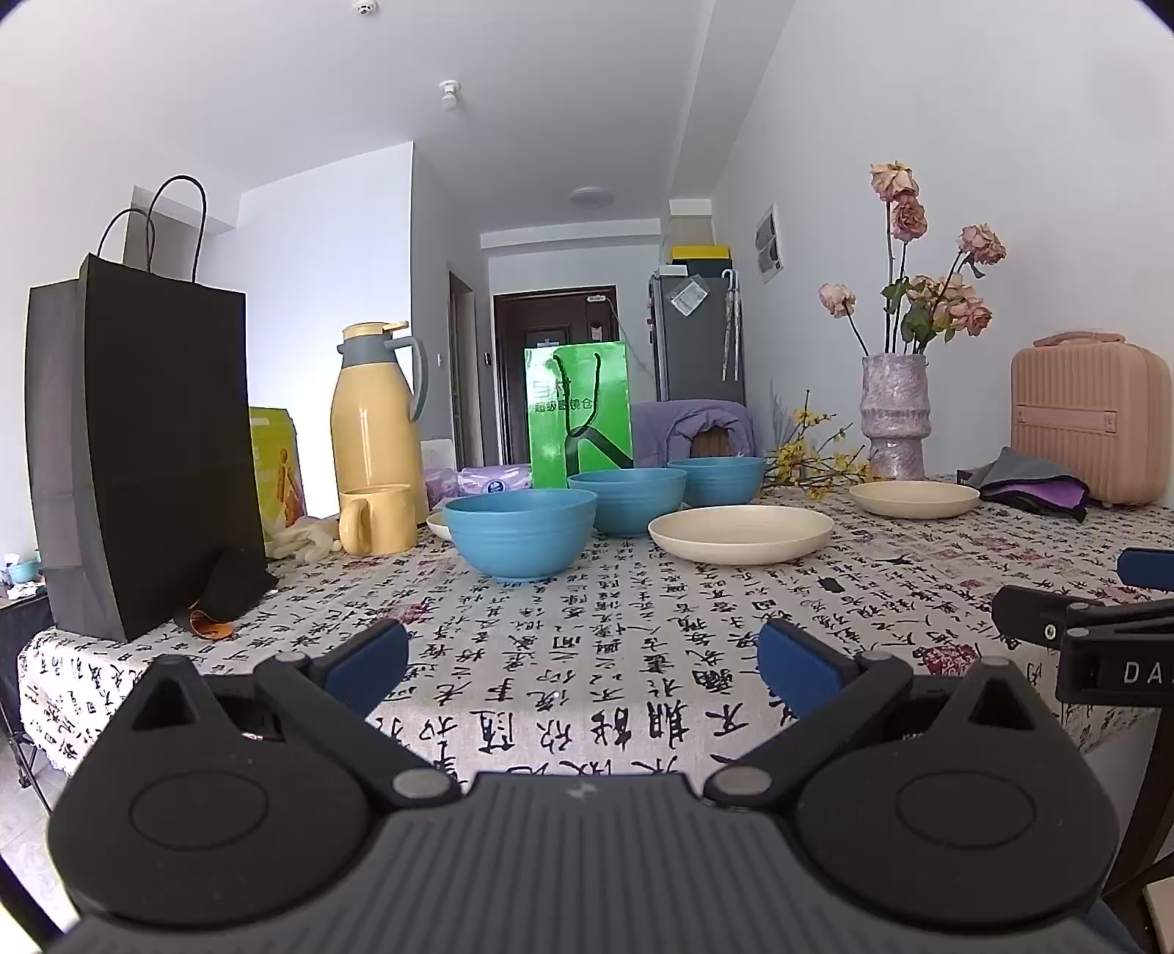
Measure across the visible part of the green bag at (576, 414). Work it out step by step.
Real size ~ 16.6 cm
Edge pixels: (528, 418), (629, 411)
Size in pixels = sqrt((629 - 528)**2 + (418 - 411)**2) = 101 px
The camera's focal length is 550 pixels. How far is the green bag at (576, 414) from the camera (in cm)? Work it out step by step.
Distance from the camera = focal length * real size / size in pixels = 550 * 16.6 / 101 = 90.4 cm
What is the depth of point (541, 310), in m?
5.074
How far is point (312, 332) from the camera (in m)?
2.935
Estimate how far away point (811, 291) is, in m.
2.076
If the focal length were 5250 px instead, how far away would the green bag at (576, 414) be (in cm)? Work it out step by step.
Distance from the camera = focal length * real size / size in pixels = 5250 * 16.6 / 101 = 862.9 cm
